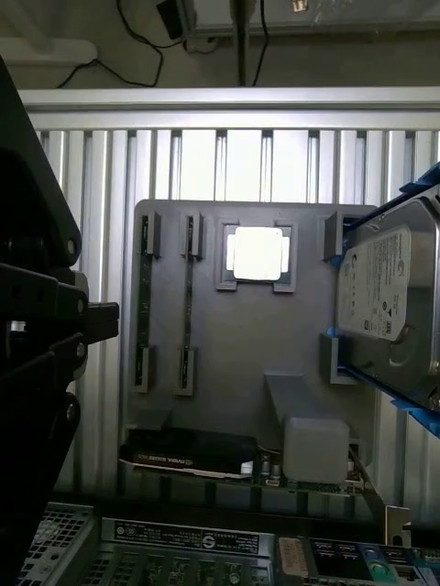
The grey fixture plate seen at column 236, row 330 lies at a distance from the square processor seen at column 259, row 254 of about 6.6 cm.
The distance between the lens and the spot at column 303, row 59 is 111.3 cm.
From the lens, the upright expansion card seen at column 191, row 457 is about 23.1 cm away.
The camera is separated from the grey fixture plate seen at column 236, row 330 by 30.1 cm.
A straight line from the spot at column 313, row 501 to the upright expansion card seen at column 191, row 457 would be 13.8 cm long.
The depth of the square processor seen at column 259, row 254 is 28.7 cm.
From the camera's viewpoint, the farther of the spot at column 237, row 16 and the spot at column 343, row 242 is the spot at column 237, row 16.
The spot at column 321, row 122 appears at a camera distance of 30.8 cm.
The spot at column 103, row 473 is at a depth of 31.6 cm.
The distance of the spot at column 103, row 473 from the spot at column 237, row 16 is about 52.4 cm.
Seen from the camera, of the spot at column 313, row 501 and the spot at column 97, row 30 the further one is the spot at column 97, row 30.
